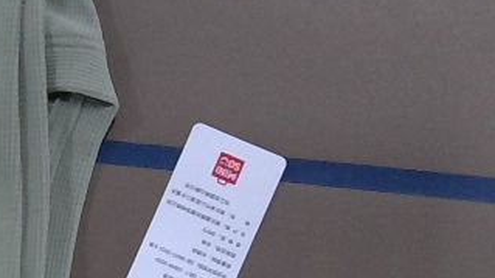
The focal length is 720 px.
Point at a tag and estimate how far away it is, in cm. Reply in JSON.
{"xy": [224, 182], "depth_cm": 28.5}
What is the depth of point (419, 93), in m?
0.281
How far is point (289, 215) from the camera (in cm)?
28.3
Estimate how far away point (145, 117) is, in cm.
28.9
